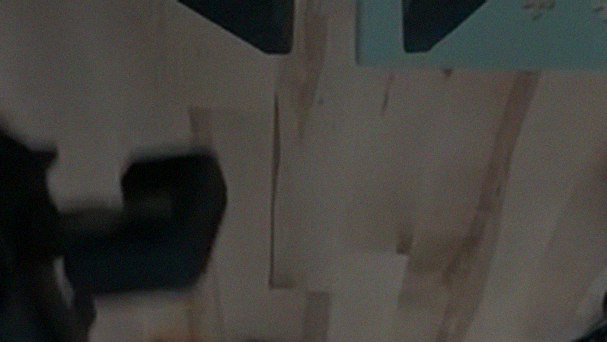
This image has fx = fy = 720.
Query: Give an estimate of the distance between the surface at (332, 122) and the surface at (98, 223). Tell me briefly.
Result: About 171mm apart.
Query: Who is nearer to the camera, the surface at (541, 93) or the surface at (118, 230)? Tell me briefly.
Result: Should be the surface at (118, 230).
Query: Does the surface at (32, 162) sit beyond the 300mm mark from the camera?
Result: No.
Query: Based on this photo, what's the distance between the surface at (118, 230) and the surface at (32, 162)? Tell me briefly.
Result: Best guess: 46mm.
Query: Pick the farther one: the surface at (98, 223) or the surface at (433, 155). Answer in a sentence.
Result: The farther one is the surface at (433, 155).
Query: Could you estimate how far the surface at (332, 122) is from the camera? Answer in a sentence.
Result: The surface at (332, 122) sits about 380mm away.
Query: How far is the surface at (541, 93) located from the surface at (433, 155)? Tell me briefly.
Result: Looks like 70mm.
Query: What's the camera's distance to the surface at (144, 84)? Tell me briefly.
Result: 369mm from the camera.
